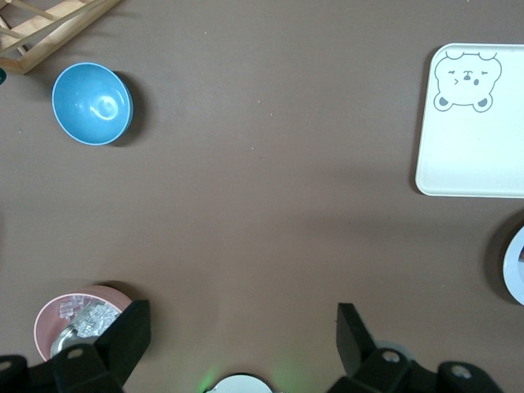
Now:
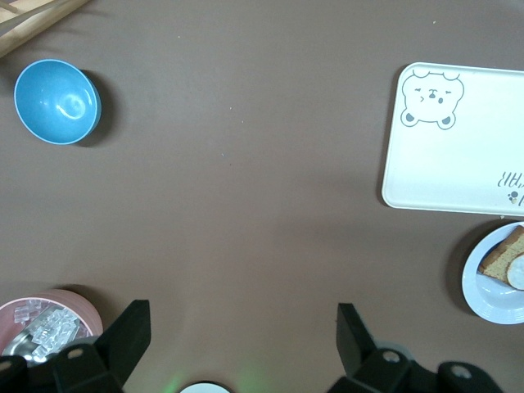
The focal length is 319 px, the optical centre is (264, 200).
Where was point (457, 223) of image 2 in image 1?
[496, 209]
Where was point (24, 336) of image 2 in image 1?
[69, 330]
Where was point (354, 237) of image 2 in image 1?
[387, 226]
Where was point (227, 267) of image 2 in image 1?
[260, 260]
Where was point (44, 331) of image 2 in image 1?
[88, 325]
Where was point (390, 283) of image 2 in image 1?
[426, 273]
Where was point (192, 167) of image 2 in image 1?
[223, 162]
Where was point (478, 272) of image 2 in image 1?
[520, 259]
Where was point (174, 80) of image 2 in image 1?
[203, 76]
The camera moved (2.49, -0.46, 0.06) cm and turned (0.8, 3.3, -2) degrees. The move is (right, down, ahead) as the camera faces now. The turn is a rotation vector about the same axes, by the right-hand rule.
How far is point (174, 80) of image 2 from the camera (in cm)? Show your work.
Same point in image 1: (203, 76)
Lens distortion: small
With the camera's turn undone = (203, 76) rotated by (-0.8, -3.3, 2) degrees = (188, 77)
Parallax in x = 188 - 174 = 14 px
Pixels from centre = 188 - 264 = -76 px
Depth = (focal length * move right - pixels from centre * move ahead) / parallax = (319 * 2.49 - (-76) * 0.06) / 14 = (794.31 - (-4.56)) / 14 = 798.87 / 14 = 57.1 cm
